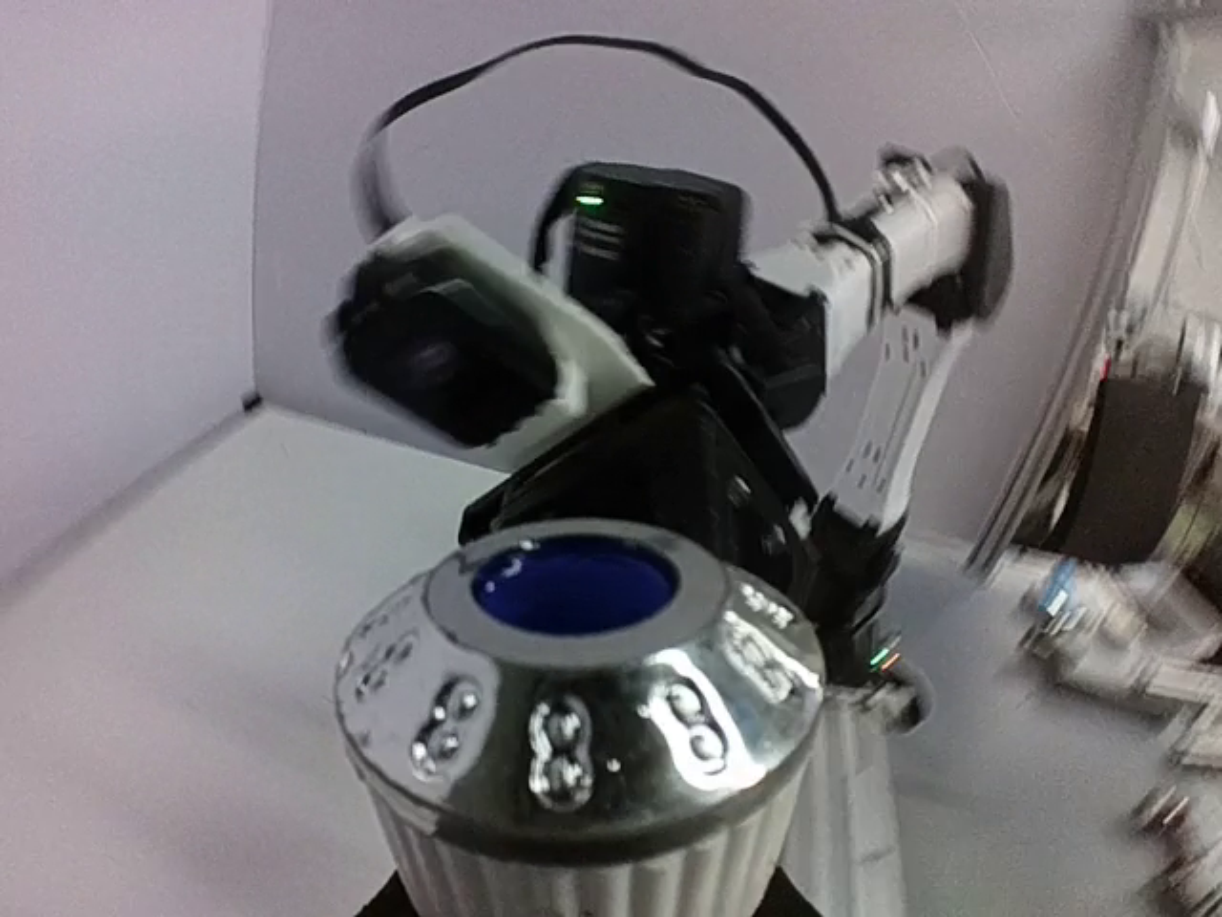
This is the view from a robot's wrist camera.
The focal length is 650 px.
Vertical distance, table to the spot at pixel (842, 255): 38.4 cm
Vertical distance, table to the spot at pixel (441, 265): 39.2 cm
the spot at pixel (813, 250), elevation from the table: 38.2 cm
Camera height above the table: 42.7 cm
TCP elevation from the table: 33.7 cm
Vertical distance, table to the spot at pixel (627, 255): 38.1 cm
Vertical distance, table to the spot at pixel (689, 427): 35.6 cm
